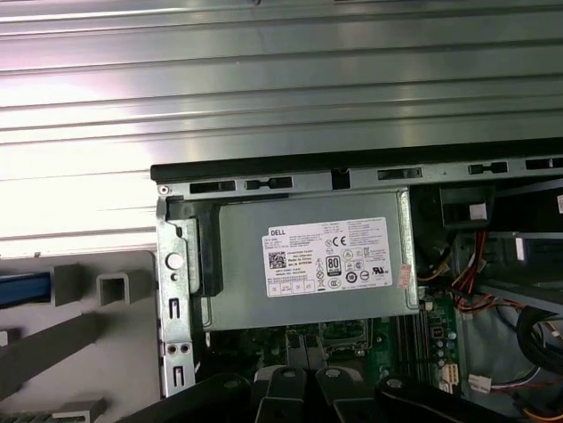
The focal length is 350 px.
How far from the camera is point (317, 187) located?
20.9 centimetres

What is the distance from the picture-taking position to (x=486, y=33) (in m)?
0.392

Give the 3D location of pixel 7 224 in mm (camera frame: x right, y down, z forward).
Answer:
(-292, 14, 370)

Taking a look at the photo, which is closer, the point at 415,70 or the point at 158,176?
the point at 158,176

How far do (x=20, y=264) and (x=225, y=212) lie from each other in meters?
0.287

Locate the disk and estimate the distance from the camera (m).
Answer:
(19, 288), 0.289 m

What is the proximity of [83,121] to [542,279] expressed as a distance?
497 millimetres

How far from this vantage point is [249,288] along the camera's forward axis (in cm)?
21.4

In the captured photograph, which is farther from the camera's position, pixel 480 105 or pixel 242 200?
pixel 480 105

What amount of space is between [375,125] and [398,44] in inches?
3.72

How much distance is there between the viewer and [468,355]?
14.34 inches

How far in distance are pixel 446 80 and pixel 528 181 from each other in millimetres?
173

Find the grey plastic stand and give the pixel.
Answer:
(131, 354)

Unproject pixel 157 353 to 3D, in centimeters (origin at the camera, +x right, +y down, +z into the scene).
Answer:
(-12.8, 14.7, 36.0)

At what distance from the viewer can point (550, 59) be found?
392 mm

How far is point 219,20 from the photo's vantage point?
38.6 cm

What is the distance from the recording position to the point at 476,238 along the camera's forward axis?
1.055 feet

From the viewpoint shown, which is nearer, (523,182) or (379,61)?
(523,182)

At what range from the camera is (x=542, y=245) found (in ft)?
1.189
